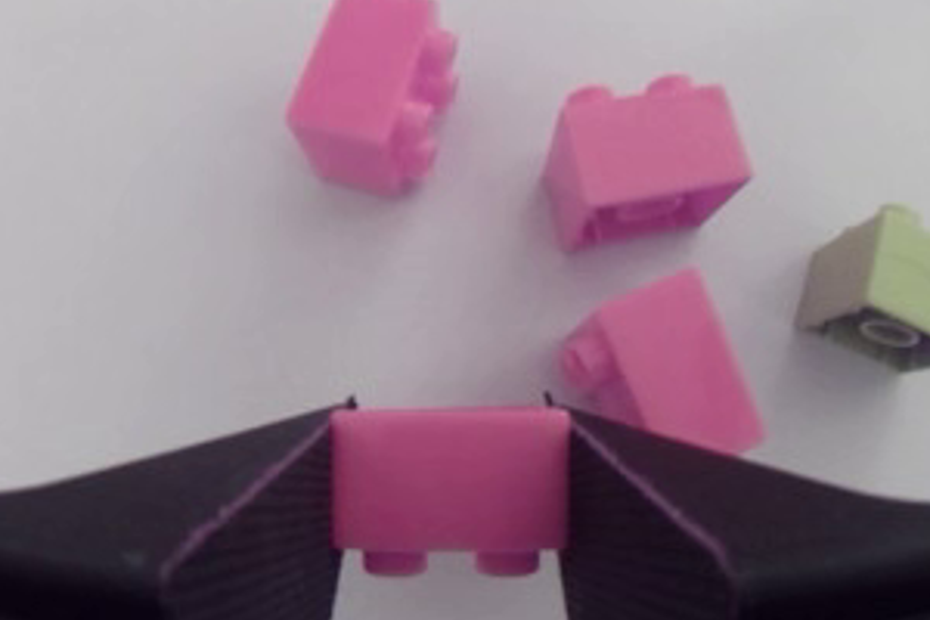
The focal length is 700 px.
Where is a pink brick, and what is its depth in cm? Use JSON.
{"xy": [376, 85], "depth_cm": 12.2}
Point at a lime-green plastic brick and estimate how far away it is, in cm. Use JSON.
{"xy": [900, 277], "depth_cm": 10.8}
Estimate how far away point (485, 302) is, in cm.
14.1
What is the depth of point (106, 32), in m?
0.16
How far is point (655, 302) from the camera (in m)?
0.11
